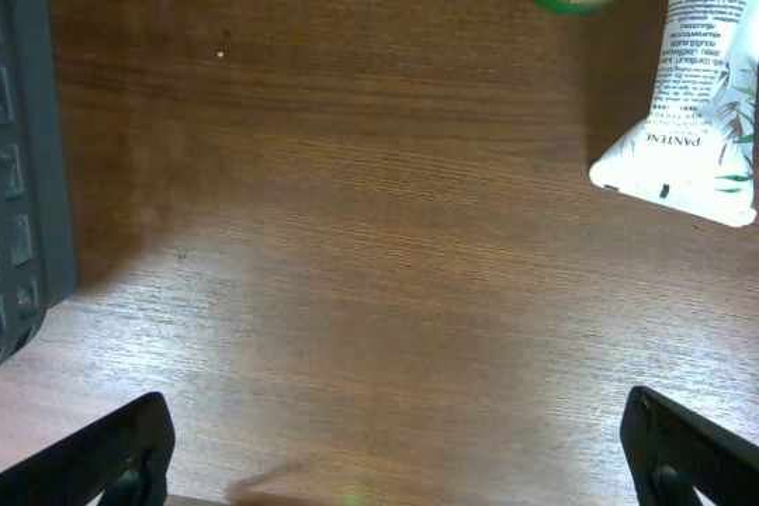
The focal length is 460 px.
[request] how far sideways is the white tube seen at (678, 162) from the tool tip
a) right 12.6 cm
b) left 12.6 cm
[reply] a) right 12.6 cm
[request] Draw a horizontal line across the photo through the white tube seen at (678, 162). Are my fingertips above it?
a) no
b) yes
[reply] a) no
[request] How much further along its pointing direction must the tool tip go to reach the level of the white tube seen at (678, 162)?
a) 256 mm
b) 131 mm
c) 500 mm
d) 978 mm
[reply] b) 131 mm
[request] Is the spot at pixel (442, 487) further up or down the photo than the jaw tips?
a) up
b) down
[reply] b) down
